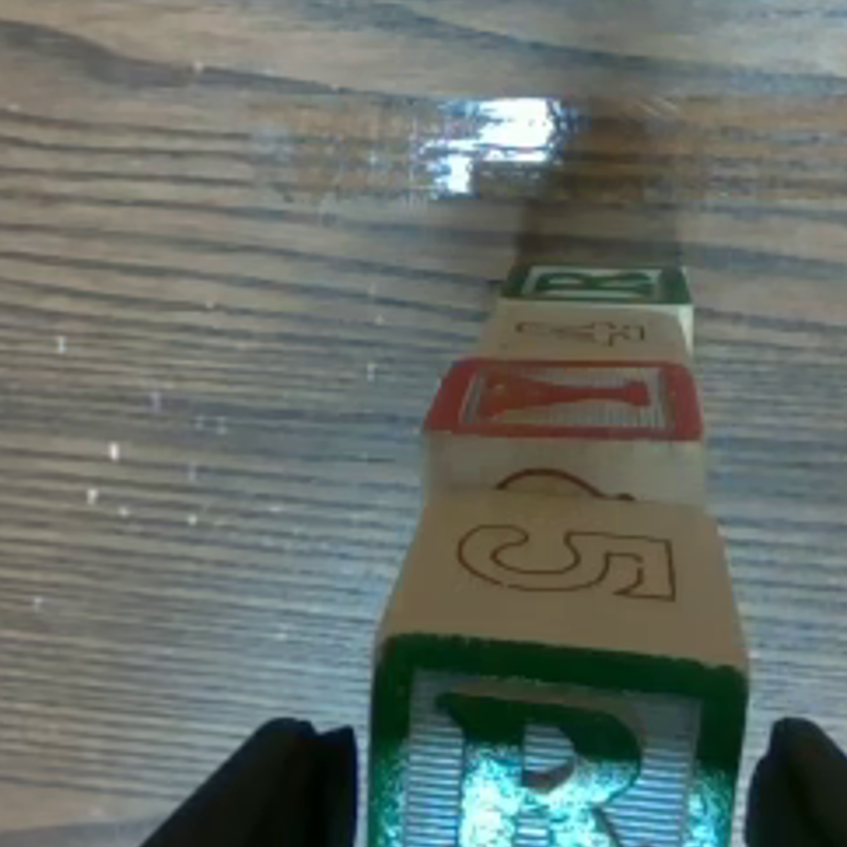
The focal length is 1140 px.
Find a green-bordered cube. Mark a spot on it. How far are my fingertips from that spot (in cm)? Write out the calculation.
Where the fingertips would meet: at (502, 788), depth ≈ 9.5 cm
Green-bordered cube: at (558, 712), depth ≈ 9.0 cm
Forward = object depth - fingertip depth = 9.0 - 9.5 = -0.5 cm
Right of the fingertips ≈ 0.4 cm
Down from the fingertips ≈ -0.8 cm
Total distance = sqrt(forward^2 + right^2 + down^2) = sqrt((-0.5)^2 + 0.4^2 + (-0.8)^2) = 1.0 cm
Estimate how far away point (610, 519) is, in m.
0.109
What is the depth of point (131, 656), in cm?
23.2
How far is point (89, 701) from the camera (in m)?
0.236
